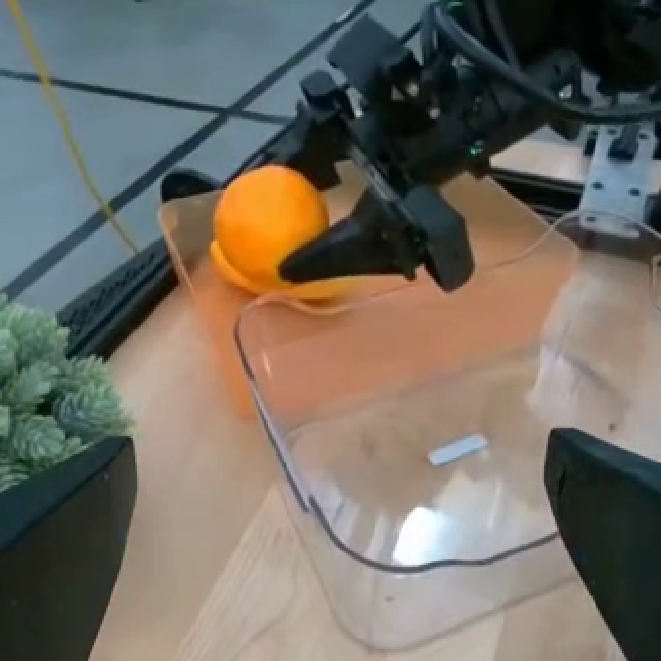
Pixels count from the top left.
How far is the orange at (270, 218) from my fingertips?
roughly 27.3 cm
